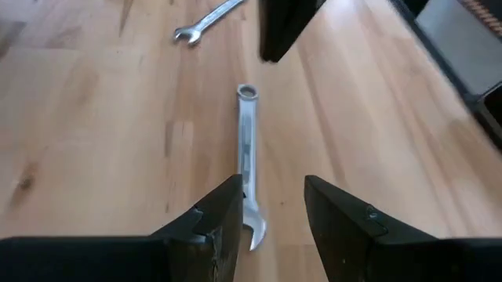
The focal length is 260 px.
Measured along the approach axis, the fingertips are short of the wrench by 1.8 inches.
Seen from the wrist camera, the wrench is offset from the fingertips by 0.5 inches to the left.
